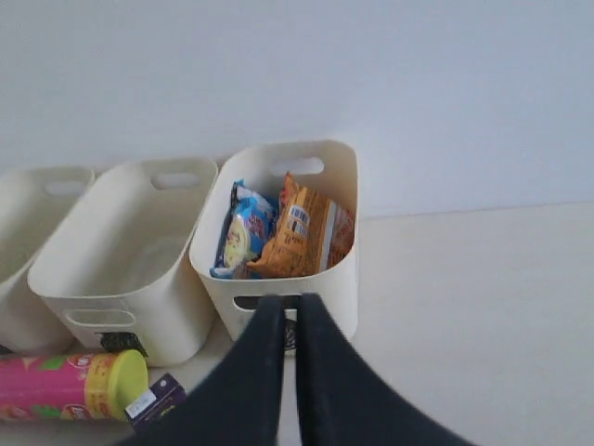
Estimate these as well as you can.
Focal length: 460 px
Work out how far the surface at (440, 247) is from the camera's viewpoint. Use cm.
62.8 cm.
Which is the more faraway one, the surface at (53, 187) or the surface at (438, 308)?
The surface at (53, 187).
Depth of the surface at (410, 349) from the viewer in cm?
51.5 cm.
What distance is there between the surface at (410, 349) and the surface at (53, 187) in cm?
56.7 cm.
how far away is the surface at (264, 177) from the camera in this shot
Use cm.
64.3 cm.
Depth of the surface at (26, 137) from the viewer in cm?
65.7 cm.
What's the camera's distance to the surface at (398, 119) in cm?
57.9 cm.
